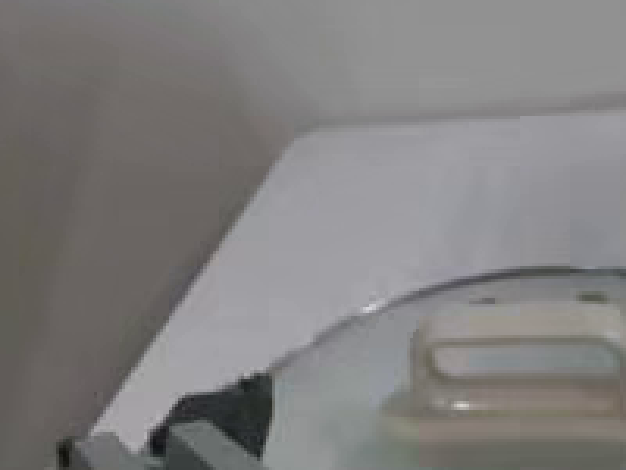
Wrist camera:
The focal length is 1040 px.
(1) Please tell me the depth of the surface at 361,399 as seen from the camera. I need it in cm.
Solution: 47.9 cm
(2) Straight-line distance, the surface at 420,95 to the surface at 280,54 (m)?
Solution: 0.111 m
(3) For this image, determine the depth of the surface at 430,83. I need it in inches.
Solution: 30.0 in
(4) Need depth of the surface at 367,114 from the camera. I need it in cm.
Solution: 78.8 cm
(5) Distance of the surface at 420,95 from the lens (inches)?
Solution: 30.3 in
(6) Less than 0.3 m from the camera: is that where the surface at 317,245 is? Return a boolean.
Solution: false
